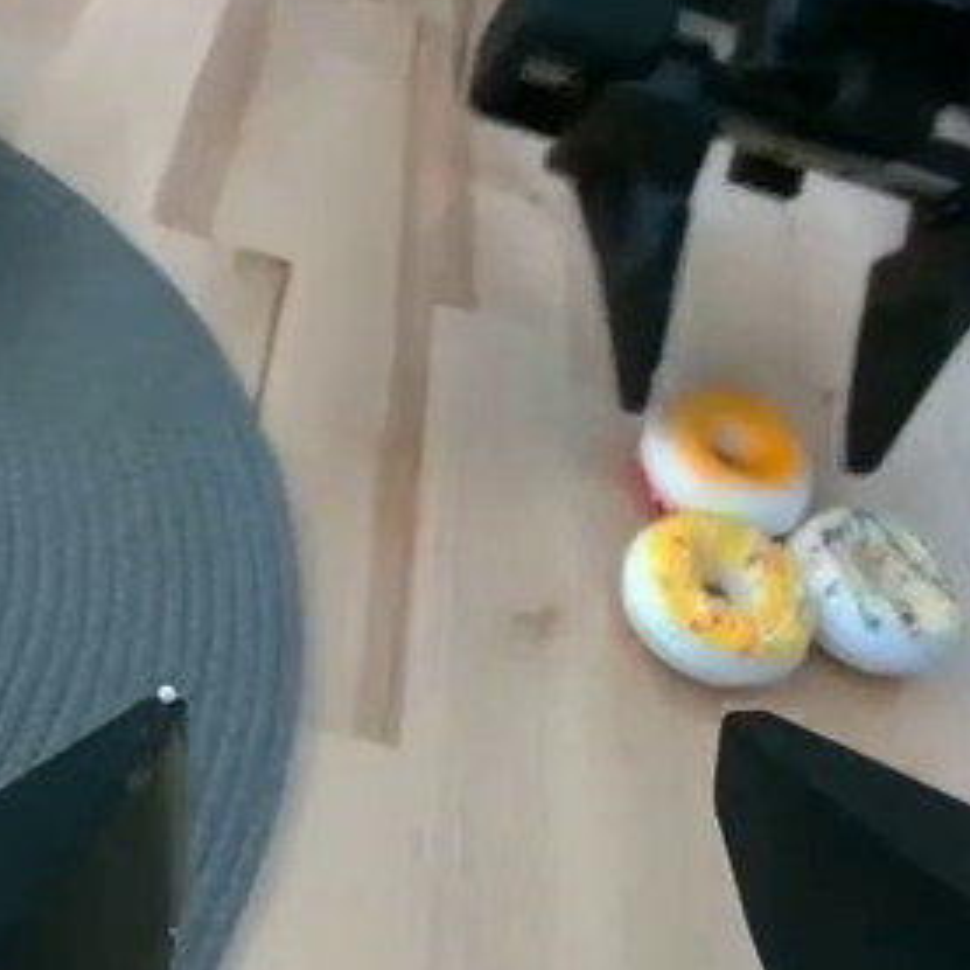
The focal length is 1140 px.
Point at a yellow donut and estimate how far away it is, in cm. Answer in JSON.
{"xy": [719, 611], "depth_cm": 26.8}
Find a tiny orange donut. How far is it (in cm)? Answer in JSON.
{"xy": [719, 446], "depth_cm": 31.4}
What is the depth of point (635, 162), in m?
0.285
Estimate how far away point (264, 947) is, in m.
0.207
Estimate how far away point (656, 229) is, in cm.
28.7
